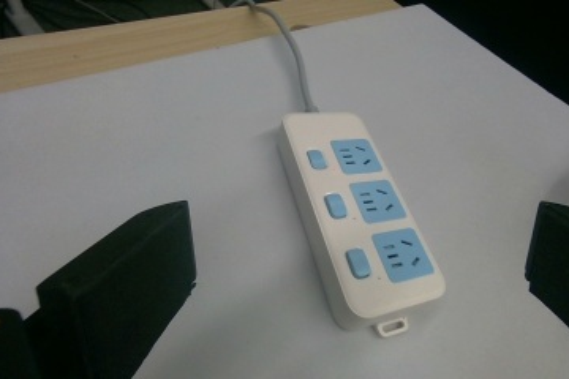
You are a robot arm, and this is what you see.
What's the power strip's width? Report lengths in mm.
73 millimetres.
What's the camera's distance to the power strip? Report lengths in mm.
207 millimetres.
How big is the power strip along its longest side? Report lengths in mm.
172 millimetres.
